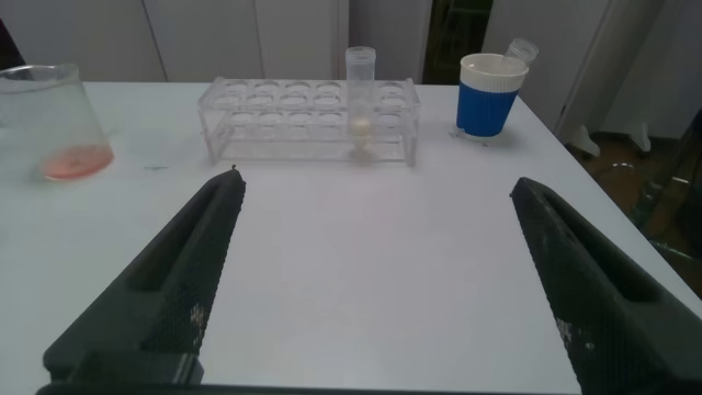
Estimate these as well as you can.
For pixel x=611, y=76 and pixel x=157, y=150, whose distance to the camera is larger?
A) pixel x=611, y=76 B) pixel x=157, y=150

A

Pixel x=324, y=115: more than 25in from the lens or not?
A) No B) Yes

A

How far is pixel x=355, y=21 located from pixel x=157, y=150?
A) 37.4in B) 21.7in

A

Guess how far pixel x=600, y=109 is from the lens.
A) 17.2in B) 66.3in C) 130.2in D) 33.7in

B

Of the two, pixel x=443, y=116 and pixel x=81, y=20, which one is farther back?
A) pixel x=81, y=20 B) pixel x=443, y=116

A

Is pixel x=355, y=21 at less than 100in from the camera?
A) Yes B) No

A

